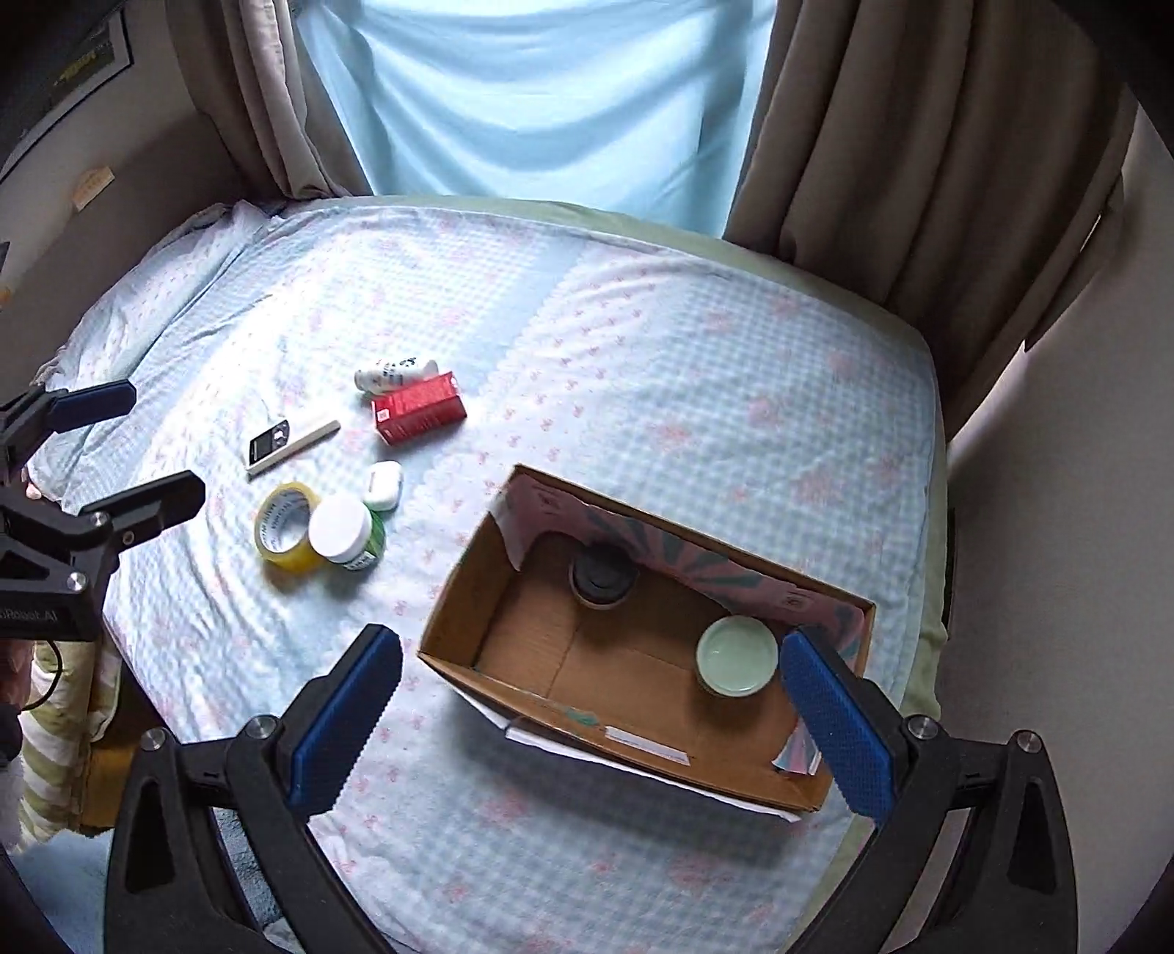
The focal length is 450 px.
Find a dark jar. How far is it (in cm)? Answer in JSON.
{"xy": [602, 576], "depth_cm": 37.3}
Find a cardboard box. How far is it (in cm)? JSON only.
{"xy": [469, 609], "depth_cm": 35.7}
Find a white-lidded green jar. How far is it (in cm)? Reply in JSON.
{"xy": [344, 531], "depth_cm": 39.9}
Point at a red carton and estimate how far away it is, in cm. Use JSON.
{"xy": [417, 406], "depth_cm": 47.4}
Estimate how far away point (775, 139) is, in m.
0.48
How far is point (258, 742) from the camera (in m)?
0.06
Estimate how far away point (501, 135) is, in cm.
79.7
